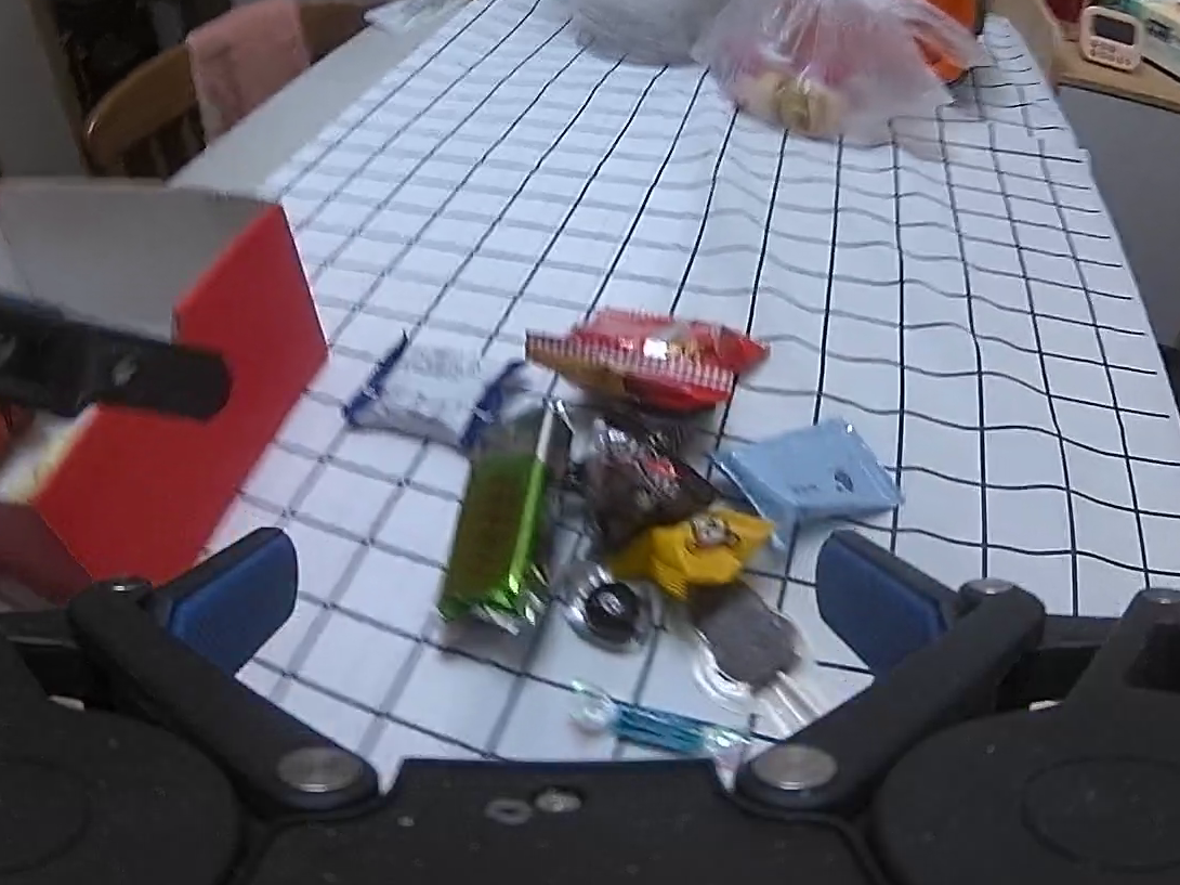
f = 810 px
Input: Going from the dark brown wrapper located at [644, 483] to the green bar located at [500, 524], what are the camera-frame left/right, up/down and forward/back distances?
Output: 2.3 inches left, then 0.7 inches down, then 0.3 inches forward
Input: Which horizontal direction in the frame leads the open red box located at [213, 456] to the red packet located at [644, 358]?
Output: right
Input: Taking the open red box located at [213, 456] as the fixed target, in which direction, right or left, must the yellow packet located at [694, 545] travel within the frame?
Output: left
Input: Imagine someone sliding the light blue sachet over to the green bar. Right or left, in the image?
Output: left
